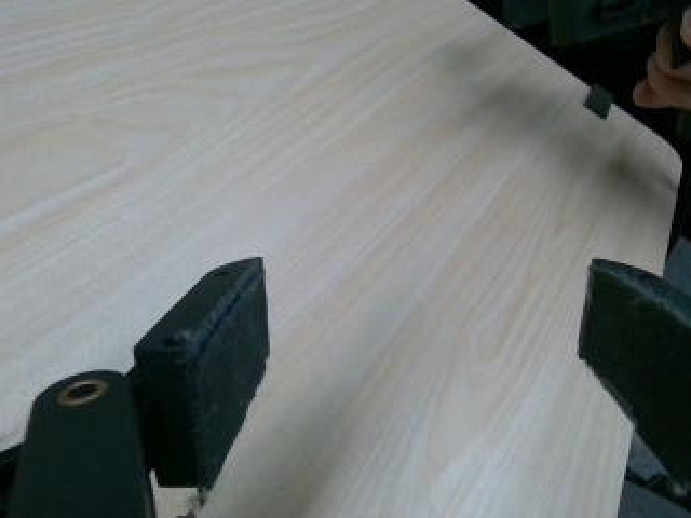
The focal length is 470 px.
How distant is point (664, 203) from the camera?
307 mm

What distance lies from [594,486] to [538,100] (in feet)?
0.876

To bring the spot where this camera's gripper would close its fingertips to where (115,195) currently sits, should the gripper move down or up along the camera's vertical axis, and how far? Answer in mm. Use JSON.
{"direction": "up", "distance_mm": 31}

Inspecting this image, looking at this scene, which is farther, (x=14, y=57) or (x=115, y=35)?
(x=115, y=35)

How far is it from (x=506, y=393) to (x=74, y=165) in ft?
0.610

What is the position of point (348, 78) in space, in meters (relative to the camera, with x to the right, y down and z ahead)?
(0.002, -0.104, 0.272)

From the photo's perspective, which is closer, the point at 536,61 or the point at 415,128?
the point at 415,128

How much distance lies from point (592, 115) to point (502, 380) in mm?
266

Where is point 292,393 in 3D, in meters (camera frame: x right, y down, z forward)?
(-0.017, 0.044, 0.156)

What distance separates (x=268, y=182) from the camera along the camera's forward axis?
20.6 cm

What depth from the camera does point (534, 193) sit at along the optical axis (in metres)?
0.264

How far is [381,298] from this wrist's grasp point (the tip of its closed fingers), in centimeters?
7.7

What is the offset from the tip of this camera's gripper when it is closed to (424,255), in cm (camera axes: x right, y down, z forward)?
(1.7, -0.9, 9.7)

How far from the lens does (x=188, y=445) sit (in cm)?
6.7

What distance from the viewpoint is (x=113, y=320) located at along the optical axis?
15.3 cm

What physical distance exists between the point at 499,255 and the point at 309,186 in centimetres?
9.7

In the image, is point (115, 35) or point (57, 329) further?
point (115, 35)

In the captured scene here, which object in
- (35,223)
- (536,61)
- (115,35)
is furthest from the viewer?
(536,61)

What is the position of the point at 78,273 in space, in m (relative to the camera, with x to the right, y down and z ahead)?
(-0.086, 0.005, 0.159)

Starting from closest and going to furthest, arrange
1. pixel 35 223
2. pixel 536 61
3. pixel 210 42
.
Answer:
pixel 35 223, pixel 210 42, pixel 536 61

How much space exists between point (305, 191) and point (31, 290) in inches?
4.17

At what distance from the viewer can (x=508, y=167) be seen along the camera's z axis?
27.1 centimetres

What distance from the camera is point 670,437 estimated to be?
7.2cm

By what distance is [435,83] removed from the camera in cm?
29.9

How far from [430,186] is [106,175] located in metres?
0.144

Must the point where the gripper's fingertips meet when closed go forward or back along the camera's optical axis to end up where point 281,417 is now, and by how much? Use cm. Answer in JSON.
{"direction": "forward", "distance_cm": 3.9}

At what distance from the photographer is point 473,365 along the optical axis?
0.602ft
